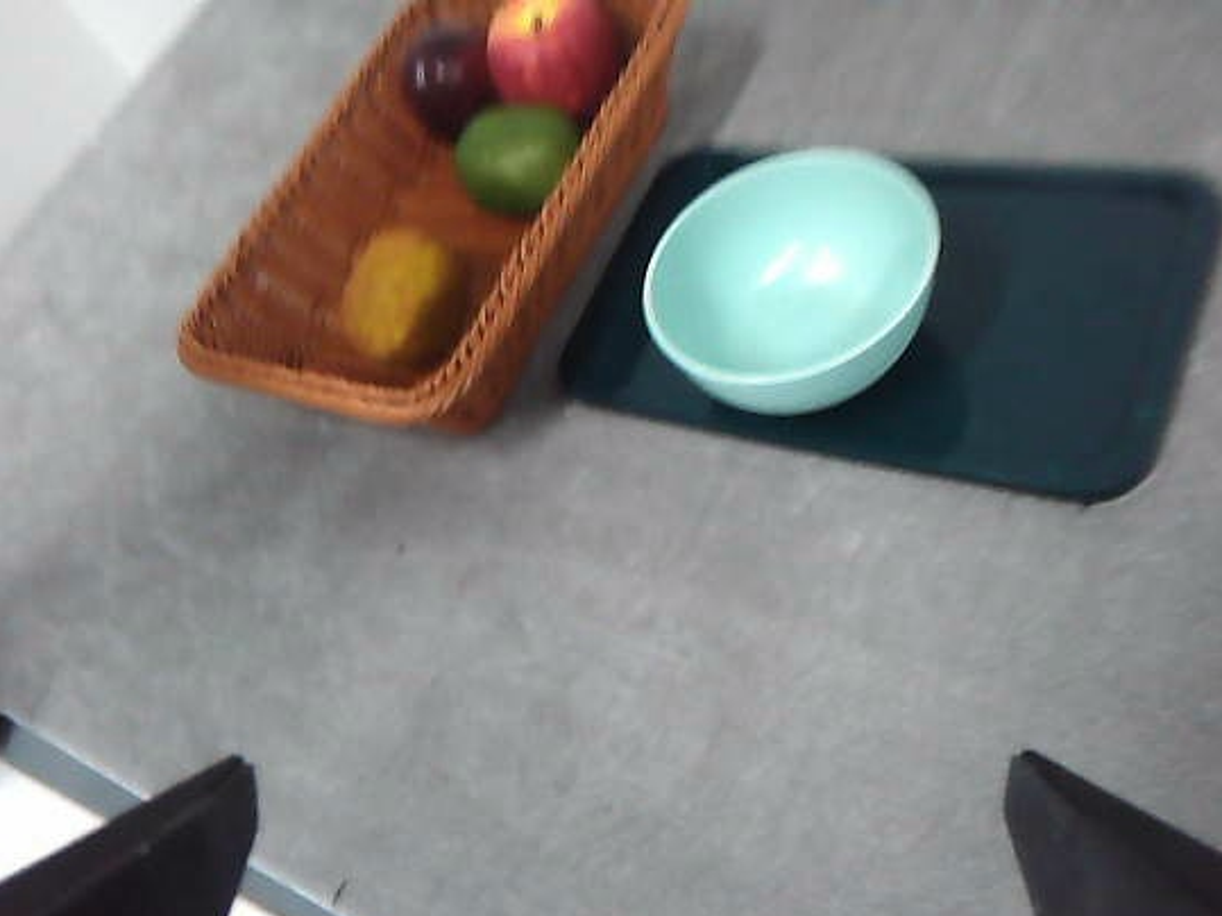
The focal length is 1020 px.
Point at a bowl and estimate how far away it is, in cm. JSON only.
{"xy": [796, 277], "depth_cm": 46.0}
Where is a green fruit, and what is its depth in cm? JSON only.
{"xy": [515, 155], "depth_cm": 50.8}
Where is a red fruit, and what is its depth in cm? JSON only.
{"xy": [552, 51], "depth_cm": 51.2}
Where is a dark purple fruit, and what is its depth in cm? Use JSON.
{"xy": [443, 78], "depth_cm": 55.0}
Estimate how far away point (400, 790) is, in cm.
42.8
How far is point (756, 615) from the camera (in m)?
0.41
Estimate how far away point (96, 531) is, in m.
0.57
